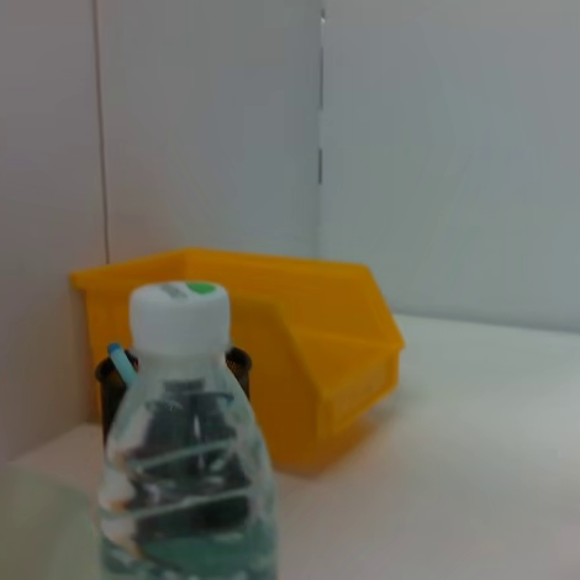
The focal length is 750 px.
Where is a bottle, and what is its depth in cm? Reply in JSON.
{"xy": [188, 500], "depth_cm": 23.4}
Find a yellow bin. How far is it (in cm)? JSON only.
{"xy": [314, 323], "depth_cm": 61.5}
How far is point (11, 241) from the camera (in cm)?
51.0
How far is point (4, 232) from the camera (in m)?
0.503
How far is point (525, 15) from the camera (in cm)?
81.3
